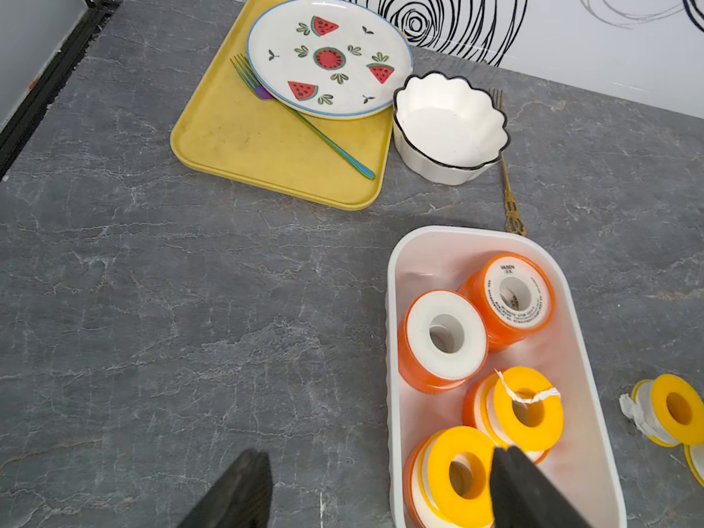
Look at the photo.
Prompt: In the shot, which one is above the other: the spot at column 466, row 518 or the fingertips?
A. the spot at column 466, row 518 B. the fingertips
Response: B. the fingertips

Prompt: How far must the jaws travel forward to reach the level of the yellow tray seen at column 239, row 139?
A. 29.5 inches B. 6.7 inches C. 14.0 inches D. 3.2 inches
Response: C. 14.0 inches

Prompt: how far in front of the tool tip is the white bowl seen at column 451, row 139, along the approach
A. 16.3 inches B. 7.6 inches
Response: A. 16.3 inches

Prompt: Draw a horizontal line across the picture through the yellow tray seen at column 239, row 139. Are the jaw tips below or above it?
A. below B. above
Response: A. below

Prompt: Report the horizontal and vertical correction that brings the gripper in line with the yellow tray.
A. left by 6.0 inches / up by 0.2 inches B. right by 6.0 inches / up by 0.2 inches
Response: A. left by 6.0 inches / up by 0.2 inches

